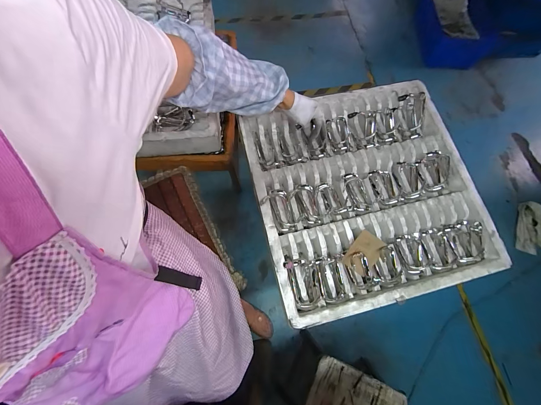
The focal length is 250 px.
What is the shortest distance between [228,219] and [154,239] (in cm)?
91.3

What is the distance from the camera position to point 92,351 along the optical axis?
344 mm

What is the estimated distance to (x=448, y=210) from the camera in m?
0.634

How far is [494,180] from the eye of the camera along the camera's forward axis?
4.863ft

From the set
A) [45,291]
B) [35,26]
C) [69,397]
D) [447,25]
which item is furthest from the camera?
[447,25]

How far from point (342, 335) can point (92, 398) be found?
3.471 feet

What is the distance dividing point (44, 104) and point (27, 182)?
0.053 m

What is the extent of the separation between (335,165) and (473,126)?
5.129 feet

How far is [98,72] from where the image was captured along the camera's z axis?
0.182 meters

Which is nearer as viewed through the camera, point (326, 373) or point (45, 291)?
point (45, 291)

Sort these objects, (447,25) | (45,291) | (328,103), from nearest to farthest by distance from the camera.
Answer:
(45,291) → (328,103) → (447,25)

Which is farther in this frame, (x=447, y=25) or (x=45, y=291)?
(x=447, y=25)

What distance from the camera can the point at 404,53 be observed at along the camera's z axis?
6.157 ft

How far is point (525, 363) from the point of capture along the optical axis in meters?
1.100

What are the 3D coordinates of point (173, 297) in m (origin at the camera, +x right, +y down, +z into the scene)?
(-0.166, 0.163, 0.427)

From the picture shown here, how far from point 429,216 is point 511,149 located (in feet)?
5.111

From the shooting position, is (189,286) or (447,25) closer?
(189,286)

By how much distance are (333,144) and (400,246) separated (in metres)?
0.310

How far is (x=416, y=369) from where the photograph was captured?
3.412 ft

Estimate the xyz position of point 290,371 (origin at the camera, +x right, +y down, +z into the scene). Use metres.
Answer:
(0.087, 0.734, 1.087)

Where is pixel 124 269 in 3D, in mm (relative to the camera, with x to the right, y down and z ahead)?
(-144, 66, 247)

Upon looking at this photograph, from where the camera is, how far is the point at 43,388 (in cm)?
33.2

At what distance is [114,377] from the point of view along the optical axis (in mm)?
364
